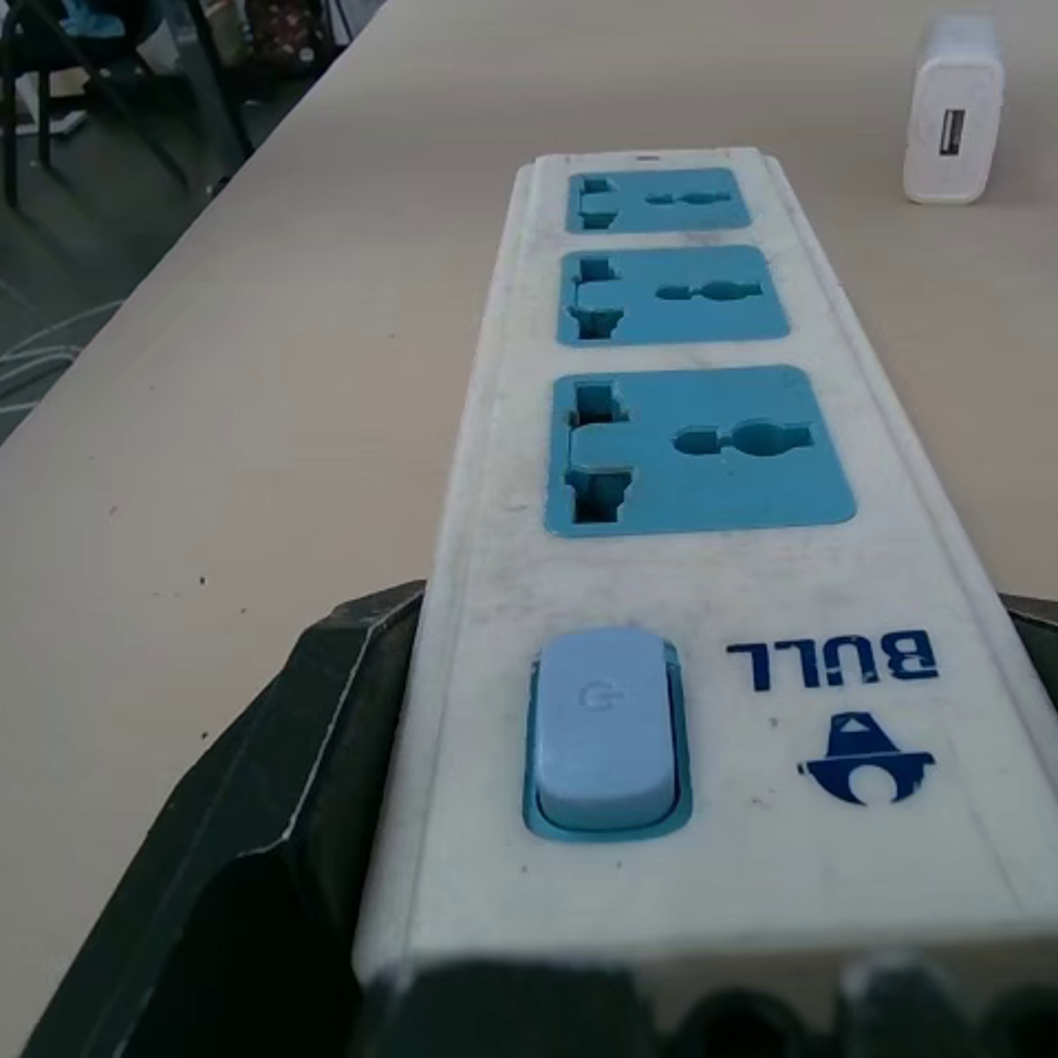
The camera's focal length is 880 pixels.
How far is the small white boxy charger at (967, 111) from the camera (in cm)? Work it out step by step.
Actual span: about 2.3 cm
Endpoints: (913, 105), (998, 115)
Span in the image = sqrt((998 - 913)^2 + (115 - 105)^2) = 86 px
Depth = focal length * actual span / span in the image = 880 * 2.3 / 86 = 23.5 cm
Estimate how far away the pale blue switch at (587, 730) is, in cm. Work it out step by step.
Actual span: about 1.1 cm
Endpoints: (533, 733), (670, 726)
Span in the image = sqrt((670 - 533)^2 + (733 - 726)^2) = 137 px
Depth = focal length * actual span / span in the image = 880 * 1.1 / 137 = 7.1 cm
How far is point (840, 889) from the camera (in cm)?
6.2
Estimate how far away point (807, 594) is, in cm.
8.1
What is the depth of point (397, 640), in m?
0.080
